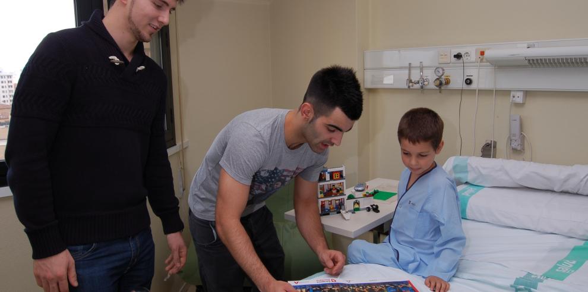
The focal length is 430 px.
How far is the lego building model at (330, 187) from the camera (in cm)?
191.5
